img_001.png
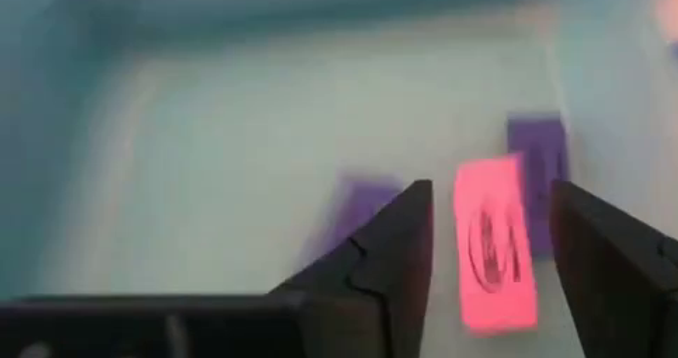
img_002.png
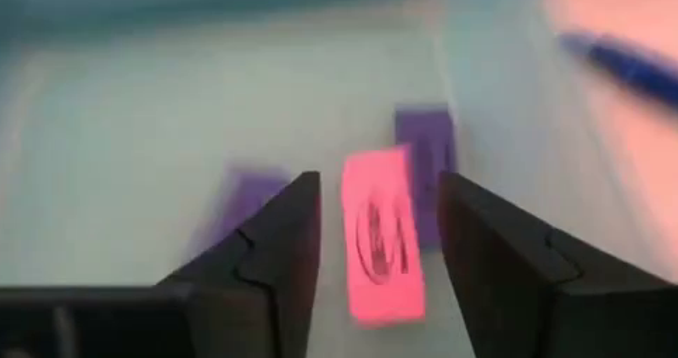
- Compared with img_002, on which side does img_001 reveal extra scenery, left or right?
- Left
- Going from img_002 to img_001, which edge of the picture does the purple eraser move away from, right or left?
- Left
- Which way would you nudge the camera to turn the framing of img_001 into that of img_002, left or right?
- Right
